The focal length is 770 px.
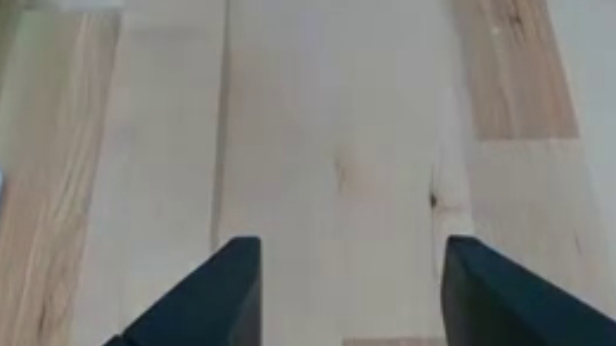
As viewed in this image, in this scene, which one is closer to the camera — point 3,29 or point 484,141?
point 484,141

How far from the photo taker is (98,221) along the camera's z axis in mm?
268

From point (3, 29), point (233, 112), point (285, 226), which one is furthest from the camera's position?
point (3, 29)

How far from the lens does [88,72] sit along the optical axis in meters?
0.30

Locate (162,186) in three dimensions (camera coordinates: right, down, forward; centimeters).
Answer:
(-5.3, 0.5, 27.6)

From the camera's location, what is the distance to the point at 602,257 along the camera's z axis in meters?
0.26

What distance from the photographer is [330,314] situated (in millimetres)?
249

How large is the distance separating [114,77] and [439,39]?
13.0cm

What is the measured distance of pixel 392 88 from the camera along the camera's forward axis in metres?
0.30

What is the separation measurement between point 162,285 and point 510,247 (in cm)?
11.7

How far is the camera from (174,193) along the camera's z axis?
27.4cm

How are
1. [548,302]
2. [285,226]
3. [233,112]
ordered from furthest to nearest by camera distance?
[233,112] → [285,226] → [548,302]

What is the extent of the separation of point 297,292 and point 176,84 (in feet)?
0.33

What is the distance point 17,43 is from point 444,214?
0.610 feet

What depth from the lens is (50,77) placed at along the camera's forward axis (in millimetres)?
303

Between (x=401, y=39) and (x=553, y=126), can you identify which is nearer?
(x=553, y=126)

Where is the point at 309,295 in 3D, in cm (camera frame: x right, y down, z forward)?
(0.0, 4.0, 25.2)

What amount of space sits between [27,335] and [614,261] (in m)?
0.19

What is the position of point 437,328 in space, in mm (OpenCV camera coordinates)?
(40, 49, 246)

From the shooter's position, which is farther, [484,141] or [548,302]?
[484,141]

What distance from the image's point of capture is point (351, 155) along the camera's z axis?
11.04 inches

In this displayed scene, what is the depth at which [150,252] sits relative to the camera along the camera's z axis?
0.859 ft

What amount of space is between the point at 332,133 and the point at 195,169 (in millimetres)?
52
